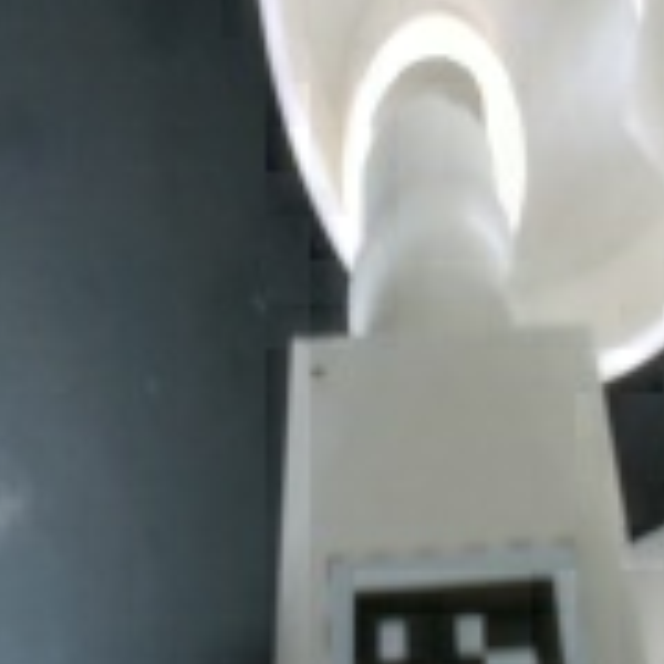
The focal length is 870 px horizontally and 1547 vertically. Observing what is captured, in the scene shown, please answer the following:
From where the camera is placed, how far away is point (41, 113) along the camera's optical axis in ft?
0.621

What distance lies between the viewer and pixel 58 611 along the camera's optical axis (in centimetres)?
22.4

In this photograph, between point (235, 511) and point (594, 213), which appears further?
point (235, 511)

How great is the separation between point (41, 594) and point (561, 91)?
0.468 ft

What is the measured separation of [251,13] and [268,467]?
62 mm

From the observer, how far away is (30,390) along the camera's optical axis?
0.207 meters

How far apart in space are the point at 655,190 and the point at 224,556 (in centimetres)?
11.3

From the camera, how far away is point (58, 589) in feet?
0.729

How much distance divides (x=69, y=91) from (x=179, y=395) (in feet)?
0.147

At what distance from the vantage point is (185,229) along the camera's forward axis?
0.641ft

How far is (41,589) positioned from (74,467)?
0.076 feet

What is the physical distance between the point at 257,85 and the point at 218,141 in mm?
11

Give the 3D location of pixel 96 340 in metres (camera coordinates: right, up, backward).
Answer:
(-0.053, -0.001, -0.203)

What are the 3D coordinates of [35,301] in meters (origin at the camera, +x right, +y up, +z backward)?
(-0.065, 0.004, -0.201)

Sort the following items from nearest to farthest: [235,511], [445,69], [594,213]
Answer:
[445,69] < [594,213] < [235,511]

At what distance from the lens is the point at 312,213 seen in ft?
0.634

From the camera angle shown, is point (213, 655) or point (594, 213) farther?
point (213, 655)

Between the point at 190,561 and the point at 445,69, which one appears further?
the point at 190,561

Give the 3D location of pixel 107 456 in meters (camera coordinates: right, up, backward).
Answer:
(-0.053, -0.017, -0.211)

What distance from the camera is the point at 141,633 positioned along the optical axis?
0.225m

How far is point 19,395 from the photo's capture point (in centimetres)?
20.8

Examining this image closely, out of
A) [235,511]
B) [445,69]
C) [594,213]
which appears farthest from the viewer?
[235,511]

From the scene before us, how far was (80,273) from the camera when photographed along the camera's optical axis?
19.9 centimetres
